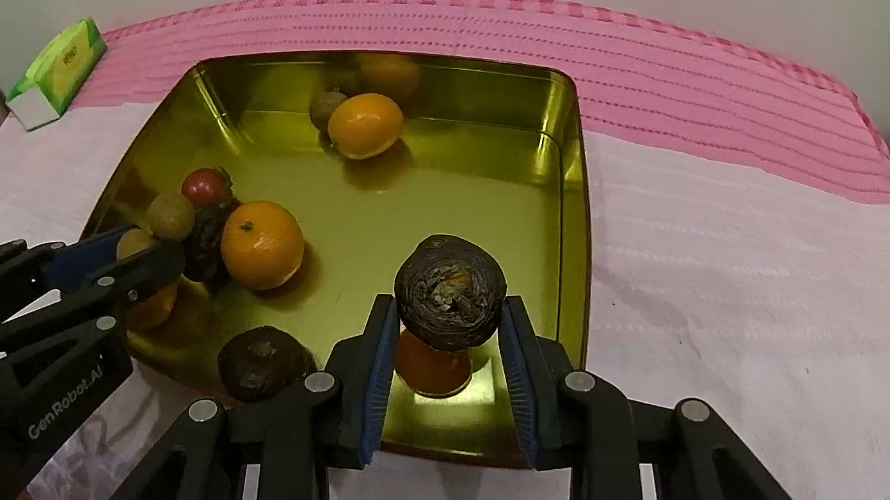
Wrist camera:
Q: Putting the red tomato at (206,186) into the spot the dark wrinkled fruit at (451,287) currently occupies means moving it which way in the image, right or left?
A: right
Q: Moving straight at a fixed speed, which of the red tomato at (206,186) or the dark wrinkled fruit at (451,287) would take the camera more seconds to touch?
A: the red tomato
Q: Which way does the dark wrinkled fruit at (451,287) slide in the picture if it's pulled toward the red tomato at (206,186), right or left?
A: left
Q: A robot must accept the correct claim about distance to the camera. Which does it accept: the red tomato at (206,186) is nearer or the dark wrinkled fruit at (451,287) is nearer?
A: the dark wrinkled fruit is nearer
